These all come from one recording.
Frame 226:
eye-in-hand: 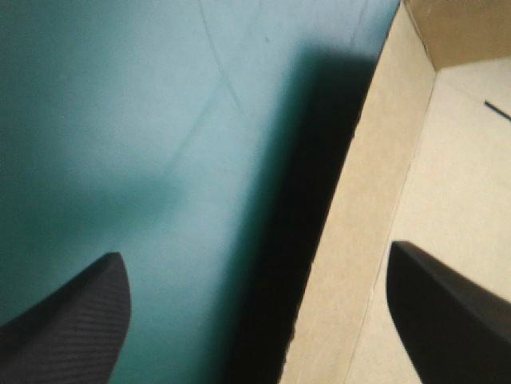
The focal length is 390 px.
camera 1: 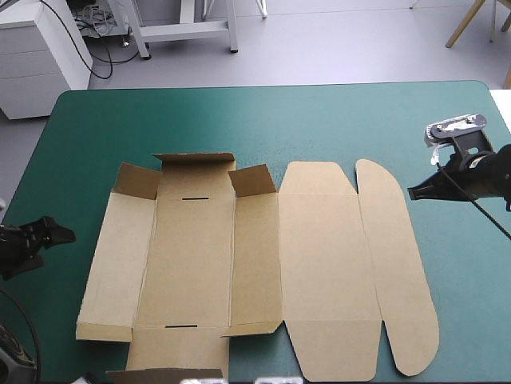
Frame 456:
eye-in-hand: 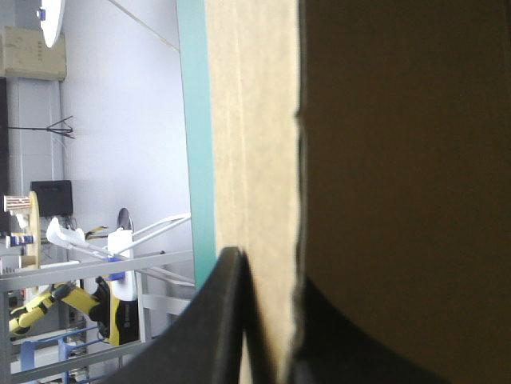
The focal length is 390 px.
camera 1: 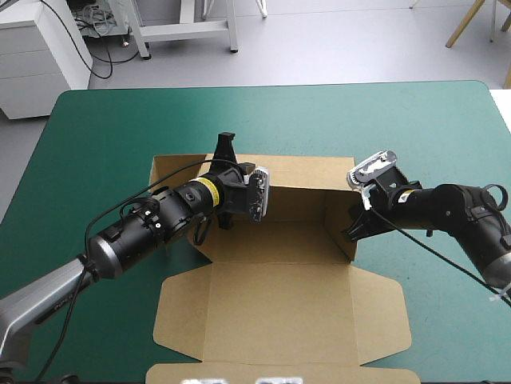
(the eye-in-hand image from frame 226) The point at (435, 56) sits 10 in from the camera.
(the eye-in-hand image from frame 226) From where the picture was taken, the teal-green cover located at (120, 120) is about 8 in away.
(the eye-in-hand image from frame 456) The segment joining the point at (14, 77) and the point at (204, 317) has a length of 197 in.
